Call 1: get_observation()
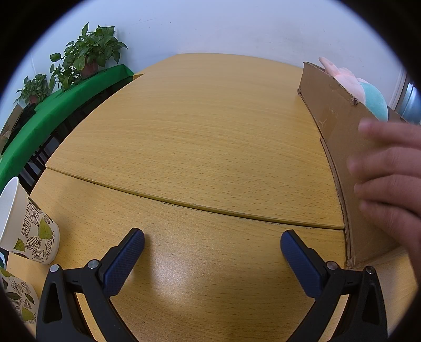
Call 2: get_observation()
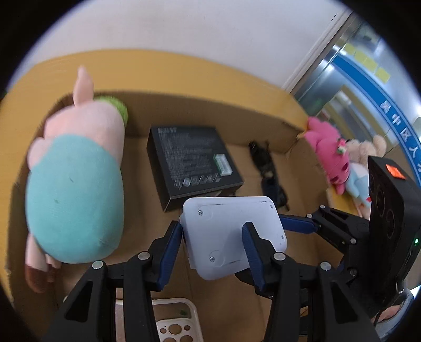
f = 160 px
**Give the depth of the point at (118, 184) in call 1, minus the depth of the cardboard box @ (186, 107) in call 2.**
-3.0 inches.

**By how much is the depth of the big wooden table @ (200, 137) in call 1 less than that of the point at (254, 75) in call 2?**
19.8 inches.

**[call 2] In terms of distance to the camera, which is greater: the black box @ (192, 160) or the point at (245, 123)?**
The point at (245, 123).

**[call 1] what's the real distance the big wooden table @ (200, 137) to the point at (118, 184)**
Approx. 3.7 inches.

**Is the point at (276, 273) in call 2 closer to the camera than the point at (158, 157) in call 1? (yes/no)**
Yes.

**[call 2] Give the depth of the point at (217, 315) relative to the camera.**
Approx. 5.7 inches.

